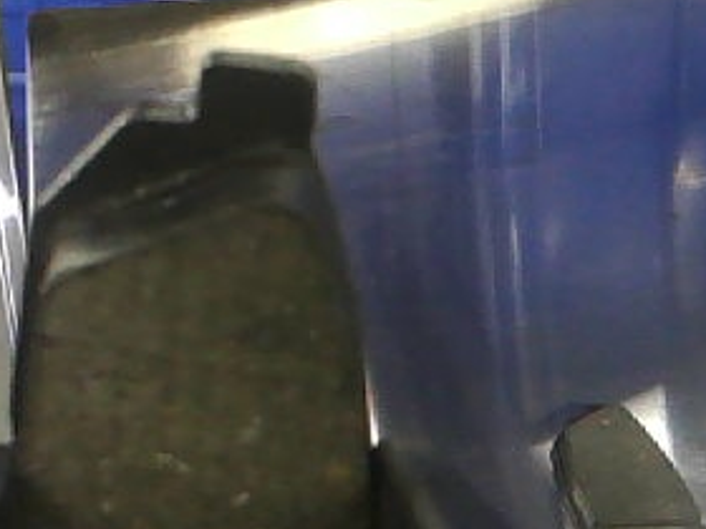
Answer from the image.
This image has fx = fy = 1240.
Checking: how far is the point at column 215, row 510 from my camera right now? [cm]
11 centimetres
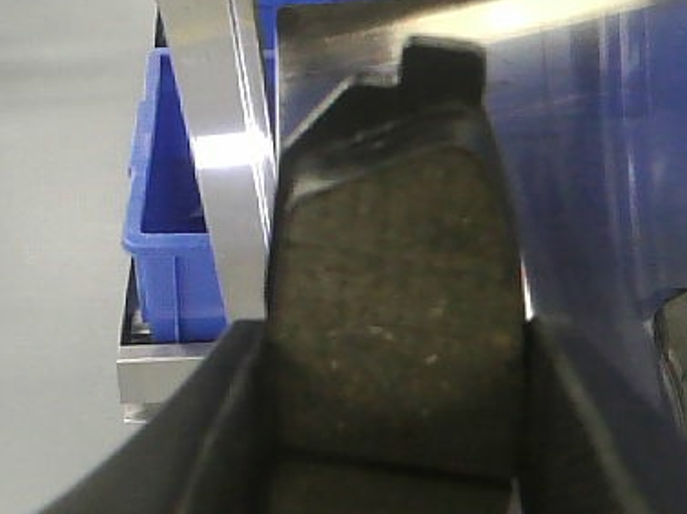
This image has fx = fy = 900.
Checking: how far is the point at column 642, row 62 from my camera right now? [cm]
56 centimetres
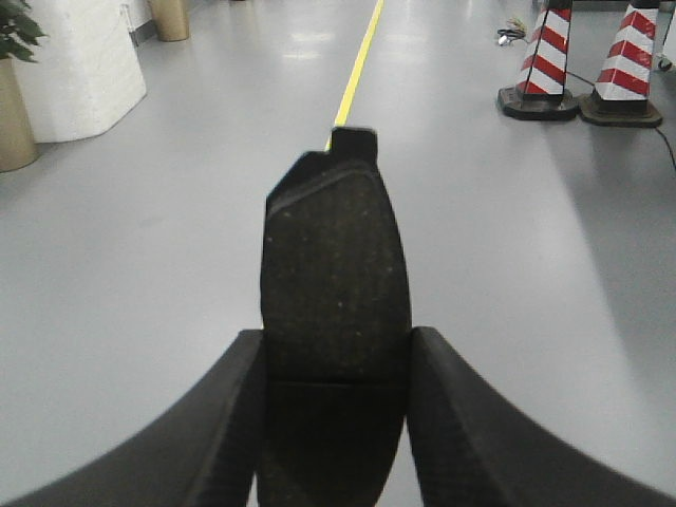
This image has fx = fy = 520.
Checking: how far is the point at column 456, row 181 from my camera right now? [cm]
220 centimetres
